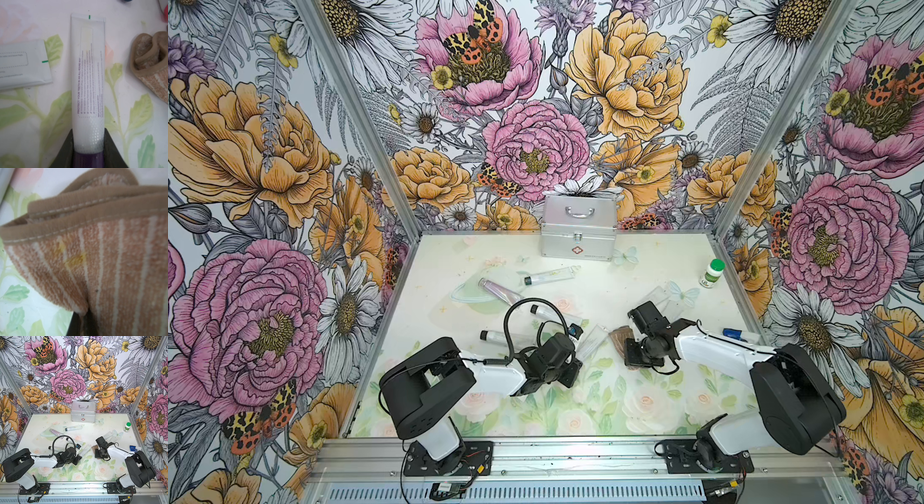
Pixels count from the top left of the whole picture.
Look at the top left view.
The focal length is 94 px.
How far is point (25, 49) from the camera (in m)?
0.102
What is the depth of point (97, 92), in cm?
9.4
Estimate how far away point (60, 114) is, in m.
0.097
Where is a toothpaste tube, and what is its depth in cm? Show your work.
Position in the image: (88, 72)
Edge pixels: (71, 90), (103, 91)
Size in pixels = √((103 - 71)² + (91 - 90)²) = 32 px
True size ≈ 3.2 cm
Depth = focal length · true size / size in pixels = 94 · 3.2 / 32 = 9.4 cm
